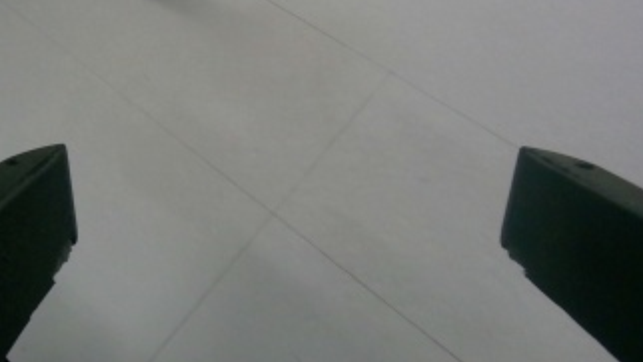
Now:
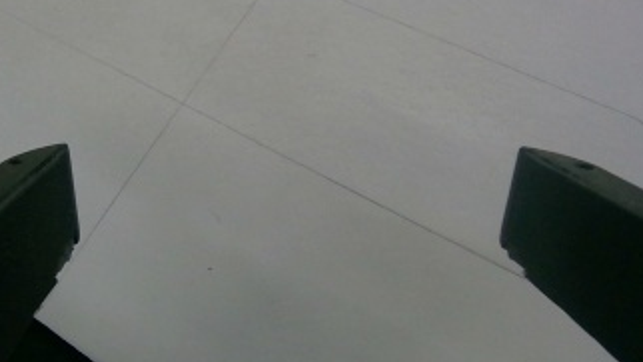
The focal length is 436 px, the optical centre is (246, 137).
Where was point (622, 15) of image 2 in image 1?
out of view
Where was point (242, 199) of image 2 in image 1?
[330, 344]
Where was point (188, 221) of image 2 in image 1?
[265, 360]
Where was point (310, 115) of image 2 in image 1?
[417, 252]
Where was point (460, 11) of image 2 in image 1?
[605, 151]
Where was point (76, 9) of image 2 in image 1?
[169, 79]
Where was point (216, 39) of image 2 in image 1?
[317, 140]
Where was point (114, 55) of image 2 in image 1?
[204, 140]
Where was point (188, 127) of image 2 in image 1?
[277, 242]
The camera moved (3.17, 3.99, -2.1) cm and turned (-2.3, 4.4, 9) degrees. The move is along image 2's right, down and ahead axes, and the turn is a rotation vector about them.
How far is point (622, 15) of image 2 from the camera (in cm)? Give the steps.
In image 1: out of view, so can't triangulate
Estimated depth ~ 21.8 cm
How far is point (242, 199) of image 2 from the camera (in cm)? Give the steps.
In image 1: (330, 344)
Lens distortion: small
With the camera's turn undone = (330, 344) rotated by (2.3, -4.4, -9) degrees = (324, 308)
Parallax in y = 308 - 199 = 109 px
Pixels from centre = 308 - 137 = 171 px
Depth = (focal length * move down - pixels from centre * move ahead) / parallax = (436 * 3.99 - 171 * (-2.1)) / 109 = (1739.64 - (-359.1)) / 109 = 2098.74 / 109 = 19.3 cm
